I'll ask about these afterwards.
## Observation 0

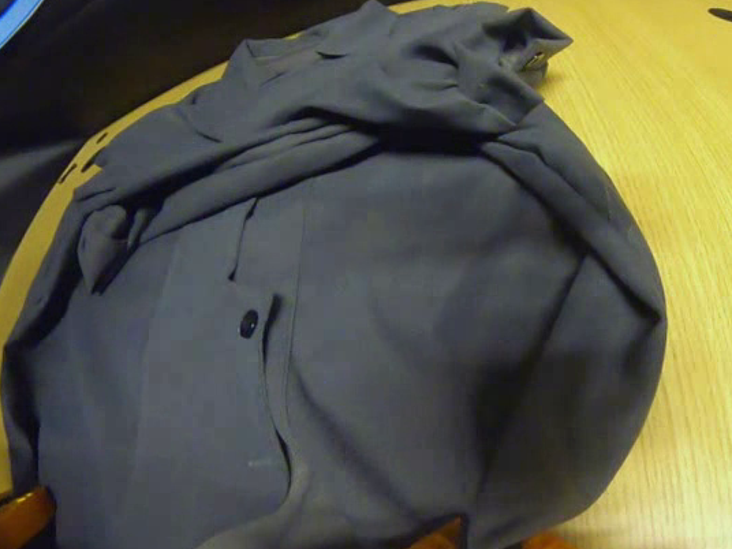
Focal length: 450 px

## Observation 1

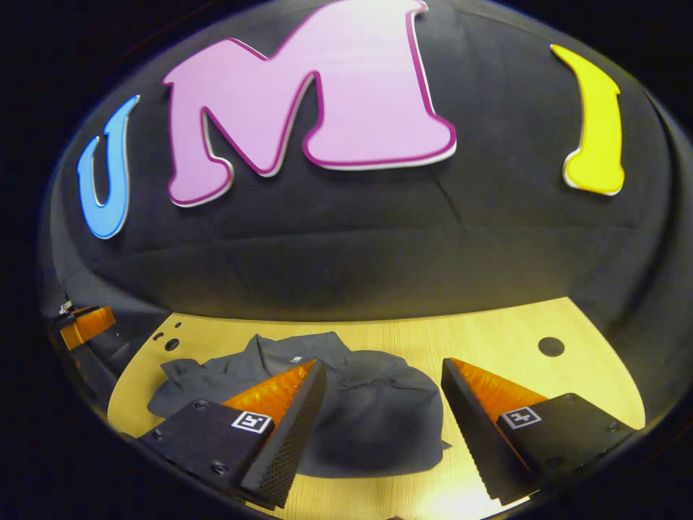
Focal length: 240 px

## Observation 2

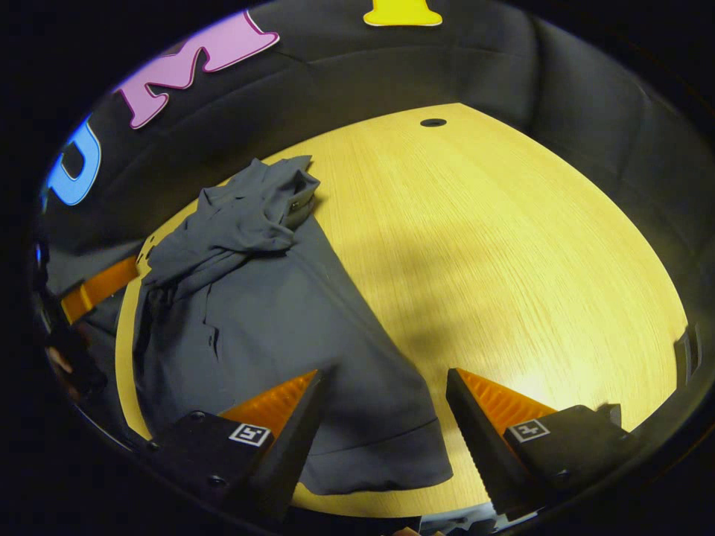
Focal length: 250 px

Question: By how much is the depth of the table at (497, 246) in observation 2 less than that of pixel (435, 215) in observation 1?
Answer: 4.7cm

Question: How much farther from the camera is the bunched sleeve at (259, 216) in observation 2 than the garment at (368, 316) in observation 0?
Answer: 9.1cm

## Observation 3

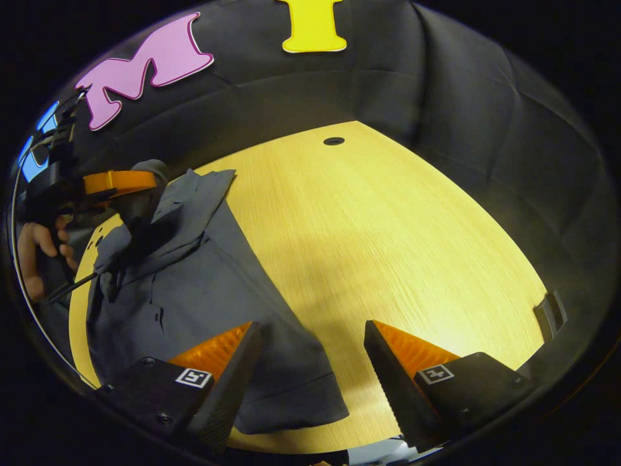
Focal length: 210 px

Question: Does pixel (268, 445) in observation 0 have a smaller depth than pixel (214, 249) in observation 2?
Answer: yes

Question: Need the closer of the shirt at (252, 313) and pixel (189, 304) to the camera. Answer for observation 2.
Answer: the shirt at (252, 313)

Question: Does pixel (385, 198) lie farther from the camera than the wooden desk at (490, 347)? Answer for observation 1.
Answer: no

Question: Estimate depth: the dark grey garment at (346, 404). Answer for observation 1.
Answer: 26.5cm

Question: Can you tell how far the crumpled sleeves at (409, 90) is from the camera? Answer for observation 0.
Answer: 20.3cm

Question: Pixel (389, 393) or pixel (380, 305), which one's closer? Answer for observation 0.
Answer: pixel (389, 393)

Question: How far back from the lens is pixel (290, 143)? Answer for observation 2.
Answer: 49.6cm

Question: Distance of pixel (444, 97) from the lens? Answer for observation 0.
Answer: 19.7cm

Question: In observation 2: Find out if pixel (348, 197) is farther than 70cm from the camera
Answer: no

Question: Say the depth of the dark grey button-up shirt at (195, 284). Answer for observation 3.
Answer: 25.8cm

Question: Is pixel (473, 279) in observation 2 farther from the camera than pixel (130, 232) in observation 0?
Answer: no

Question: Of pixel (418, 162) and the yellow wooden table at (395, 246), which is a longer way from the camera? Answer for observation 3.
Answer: pixel (418, 162)

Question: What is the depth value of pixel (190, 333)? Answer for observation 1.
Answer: 47.8cm

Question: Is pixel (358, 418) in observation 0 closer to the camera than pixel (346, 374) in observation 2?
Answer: yes

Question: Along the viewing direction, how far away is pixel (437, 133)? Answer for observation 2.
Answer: 35.0cm

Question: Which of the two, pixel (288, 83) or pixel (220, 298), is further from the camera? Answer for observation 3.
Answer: pixel (288, 83)

